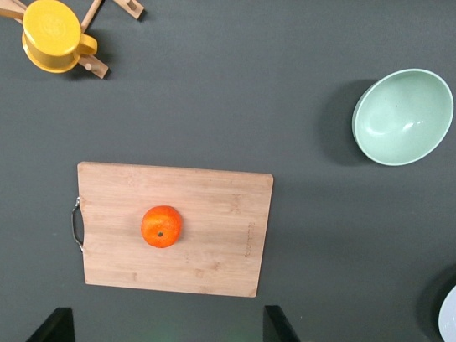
<question>How should the TCP move, along its own three axes, to reach the orange @ (163, 220)? No need to be exact.</question>
<answer>left 3 centimetres, then up 1 centimetre, then forward 36 centimetres</answer>
<question>Is it a move to the right to line the TCP up with the wooden cutting board @ (215, 259)?</question>
<answer>yes</answer>
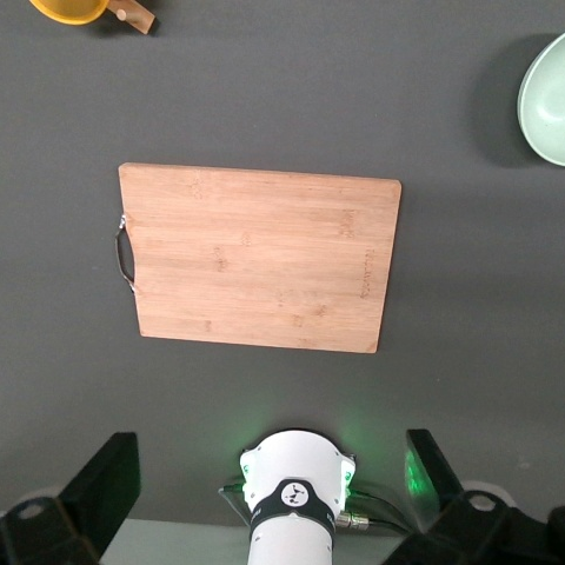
<question>How should the TCP move, along its own three axes, to reach the wooden cutting board @ (256, 258)? No need to be exact.</question>
<answer>left 5 centimetres, then up 6 centimetres, then forward 42 centimetres</answer>
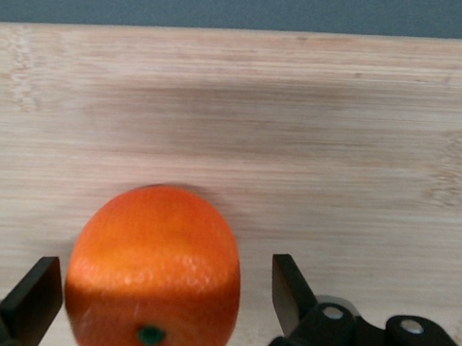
<question>How should the TCP move, along its own three axes, to reach the wooden cutting board @ (338, 148)? No need to be exact.</question>
<answer>right 7 centimetres, then up 6 centimetres, then back 0 centimetres</answer>
